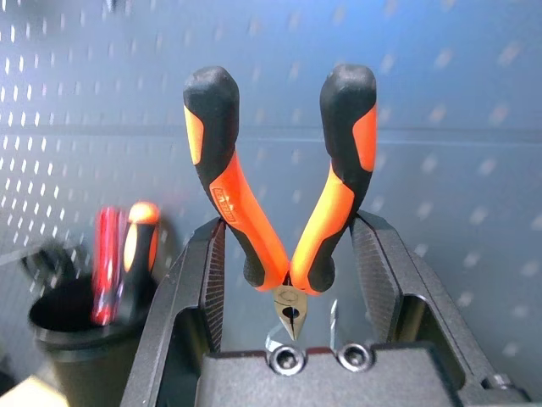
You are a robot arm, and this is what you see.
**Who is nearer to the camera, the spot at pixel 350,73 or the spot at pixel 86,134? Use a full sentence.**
Between the spot at pixel 86,134 and the spot at pixel 350,73, the nearer to the camera turns out to be the spot at pixel 350,73.

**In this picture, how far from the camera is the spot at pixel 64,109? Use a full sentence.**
The spot at pixel 64,109 lies at roughly 11.7 inches from the camera.

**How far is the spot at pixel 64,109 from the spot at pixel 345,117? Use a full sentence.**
The vector from the spot at pixel 64,109 to the spot at pixel 345,117 has a length of 11.6 inches.

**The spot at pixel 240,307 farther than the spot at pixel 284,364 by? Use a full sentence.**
How much farther the spot at pixel 240,307 is than the spot at pixel 284,364 from the camera: 8.2 inches.

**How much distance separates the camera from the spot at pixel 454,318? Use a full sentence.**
The spot at pixel 454,318 has a depth from the camera of 3.3 inches.

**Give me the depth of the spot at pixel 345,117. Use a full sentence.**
The distance between the lens and the spot at pixel 345,117 is 3.7 inches.

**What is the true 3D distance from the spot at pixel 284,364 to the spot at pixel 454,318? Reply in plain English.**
Straight-line distance, the spot at pixel 284,364 to the spot at pixel 454,318: 1.9 inches.

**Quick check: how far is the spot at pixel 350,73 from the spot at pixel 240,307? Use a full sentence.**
Taking depth into account, the spot at pixel 350,73 and the spot at pixel 240,307 are 9.0 inches apart.

